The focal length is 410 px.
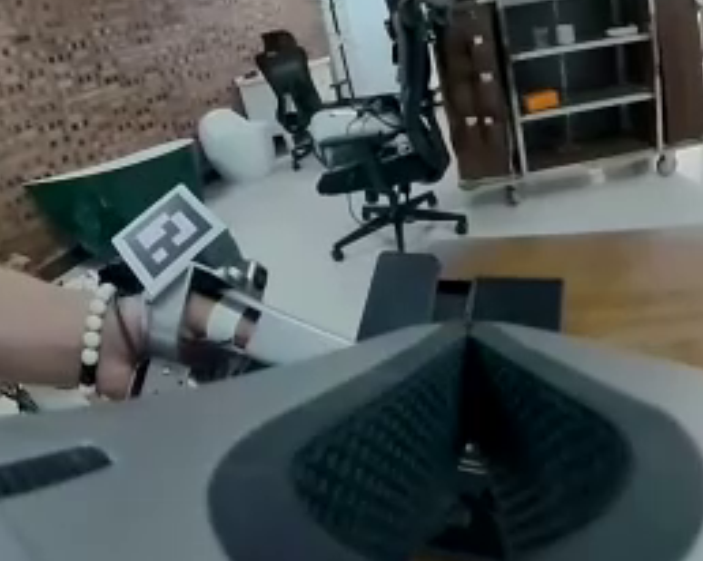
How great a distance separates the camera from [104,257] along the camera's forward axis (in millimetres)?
2504

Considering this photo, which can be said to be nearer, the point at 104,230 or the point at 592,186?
the point at 592,186

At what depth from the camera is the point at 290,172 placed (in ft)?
10.624

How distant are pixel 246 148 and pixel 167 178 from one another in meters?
0.799

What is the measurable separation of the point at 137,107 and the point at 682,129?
3.571 meters

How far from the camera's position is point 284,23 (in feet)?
12.876

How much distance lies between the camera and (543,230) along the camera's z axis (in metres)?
1.625

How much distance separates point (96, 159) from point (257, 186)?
3.817 ft

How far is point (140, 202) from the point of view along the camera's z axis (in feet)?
8.110

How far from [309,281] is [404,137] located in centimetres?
74.5

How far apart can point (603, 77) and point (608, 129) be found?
0.968 feet

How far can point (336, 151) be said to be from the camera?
1.605 m

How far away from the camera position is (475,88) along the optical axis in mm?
1536

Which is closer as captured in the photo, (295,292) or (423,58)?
(423,58)

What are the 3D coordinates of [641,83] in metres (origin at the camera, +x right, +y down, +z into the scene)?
(1.378, -0.871, 1.468)

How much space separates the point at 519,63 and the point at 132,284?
2197 millimetres

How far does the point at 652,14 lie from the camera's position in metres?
1.153

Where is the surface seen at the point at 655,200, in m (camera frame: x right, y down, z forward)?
(1.331, -0.273, 1.488)

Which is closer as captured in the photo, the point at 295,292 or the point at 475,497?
the point at 475,497

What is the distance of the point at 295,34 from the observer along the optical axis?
4.113 metres

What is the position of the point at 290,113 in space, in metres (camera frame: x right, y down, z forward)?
(-0.520, -1.254, 3.056)

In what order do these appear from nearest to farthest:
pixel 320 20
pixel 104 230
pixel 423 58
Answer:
1. pixel 423 58
2. pixel 104 230
3. pixel 320 20

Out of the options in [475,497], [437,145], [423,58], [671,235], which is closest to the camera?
[475,497]
